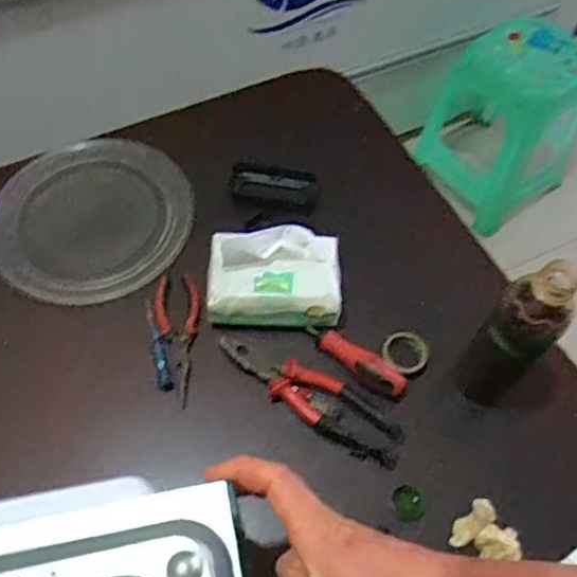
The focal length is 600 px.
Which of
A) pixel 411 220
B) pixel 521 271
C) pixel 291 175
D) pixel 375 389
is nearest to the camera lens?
pixel 375 389

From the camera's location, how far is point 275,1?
1277 mm

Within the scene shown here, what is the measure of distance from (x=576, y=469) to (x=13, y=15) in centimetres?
145.3

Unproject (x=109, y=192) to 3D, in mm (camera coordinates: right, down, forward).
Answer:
(-233, -126, 780)

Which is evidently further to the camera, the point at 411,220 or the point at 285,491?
the point at 411,220

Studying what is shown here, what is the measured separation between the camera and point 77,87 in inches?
61.97

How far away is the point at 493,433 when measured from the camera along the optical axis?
635 mm

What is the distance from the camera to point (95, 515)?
367 mm

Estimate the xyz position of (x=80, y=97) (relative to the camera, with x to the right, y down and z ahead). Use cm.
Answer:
(-55.9, -51.3, 160.5)

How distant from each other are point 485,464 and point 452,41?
1390mm

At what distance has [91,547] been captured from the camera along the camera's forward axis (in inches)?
13.39

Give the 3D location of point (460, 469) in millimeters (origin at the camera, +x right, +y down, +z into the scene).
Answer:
(173, 182, 615)

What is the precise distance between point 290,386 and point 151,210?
0.31 meters

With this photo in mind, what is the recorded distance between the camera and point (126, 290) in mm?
702

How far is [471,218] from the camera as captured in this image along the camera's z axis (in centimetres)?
172.8

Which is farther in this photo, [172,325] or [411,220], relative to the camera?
[411,220]

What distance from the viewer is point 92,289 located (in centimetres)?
70.5

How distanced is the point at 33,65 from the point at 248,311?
1184mm

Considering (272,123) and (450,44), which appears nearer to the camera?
(272,123)

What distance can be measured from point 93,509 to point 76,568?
4.5cm

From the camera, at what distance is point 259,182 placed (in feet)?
2.52

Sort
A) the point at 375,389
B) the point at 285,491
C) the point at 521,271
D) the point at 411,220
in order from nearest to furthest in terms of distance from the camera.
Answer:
the point at 285,491, the point at 375,389, the point at 411,220, the point at 521,271

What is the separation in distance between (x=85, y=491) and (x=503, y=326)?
14.21 inches
